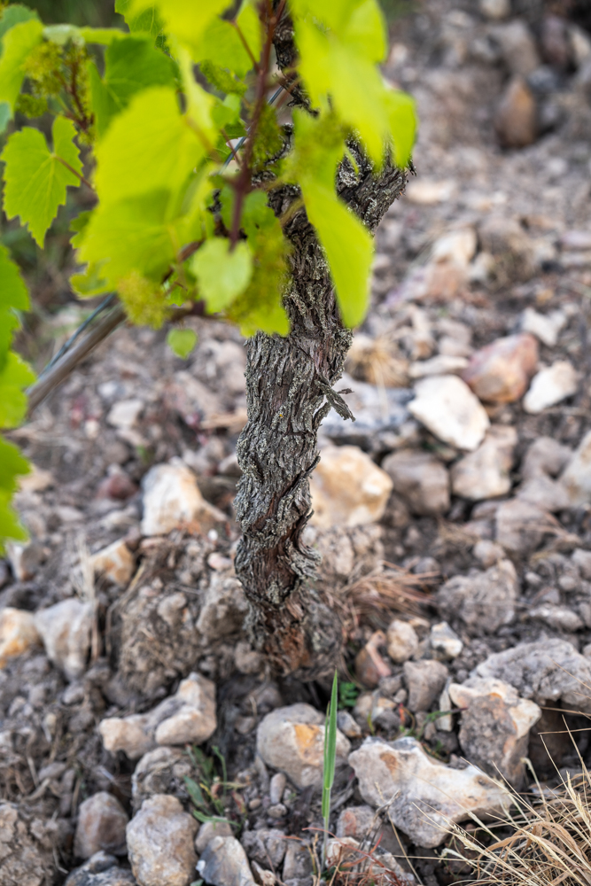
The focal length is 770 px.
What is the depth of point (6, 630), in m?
0.750
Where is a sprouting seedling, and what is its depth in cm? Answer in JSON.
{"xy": [330, 761], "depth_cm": 52.1}
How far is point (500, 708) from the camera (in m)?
0.591
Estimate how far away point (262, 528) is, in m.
0.542
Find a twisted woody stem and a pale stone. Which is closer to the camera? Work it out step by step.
Twisted woody stem: at (297, 423), depth ~ 49.4 cm
Pale stone: at (422, 789), depth ~ 56.9 cm
Comparison: 49.4 < 56.9
Answer: twisted woody stem
